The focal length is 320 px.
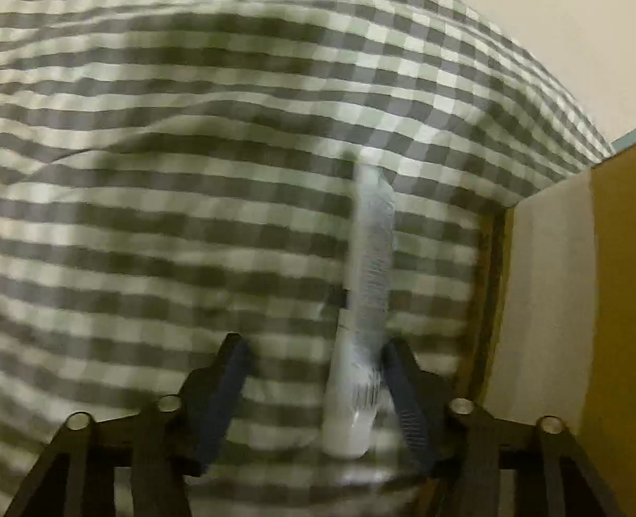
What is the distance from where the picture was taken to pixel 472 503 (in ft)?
0.134

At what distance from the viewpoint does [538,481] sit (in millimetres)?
45

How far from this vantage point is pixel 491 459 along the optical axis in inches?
1.99

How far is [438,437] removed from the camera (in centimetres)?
6.3

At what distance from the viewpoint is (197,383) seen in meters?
0.081

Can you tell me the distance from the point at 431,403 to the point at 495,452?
2.5cm

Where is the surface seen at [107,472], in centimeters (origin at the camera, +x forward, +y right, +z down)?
(5.1, -5.0, 5.1)

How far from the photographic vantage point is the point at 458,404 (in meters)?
0.072

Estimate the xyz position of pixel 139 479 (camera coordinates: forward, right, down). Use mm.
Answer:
(45, -35, 43)

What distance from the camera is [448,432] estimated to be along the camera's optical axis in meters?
0.064

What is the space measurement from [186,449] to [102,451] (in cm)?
2.2

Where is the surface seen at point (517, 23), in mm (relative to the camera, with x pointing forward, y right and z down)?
(184, 175, -206)

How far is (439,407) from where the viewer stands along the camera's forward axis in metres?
0.073

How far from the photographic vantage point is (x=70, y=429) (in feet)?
0.172

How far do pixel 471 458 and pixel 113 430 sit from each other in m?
0.082
